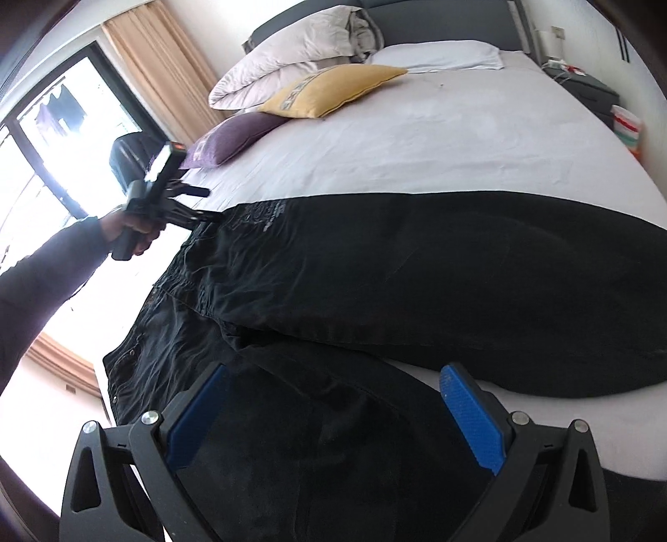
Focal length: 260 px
Query: Estimate the camera's range to pixel (340, 383).
Result: 16.2 cm
Query: How far away does the bed seen at (438, 138) sit from the point where this was shot?
Result: 37.4 cm
Query: closer one? pixel (464, 336) / the black pants seen at (417, 267)
Result: Pixel (464, 336)
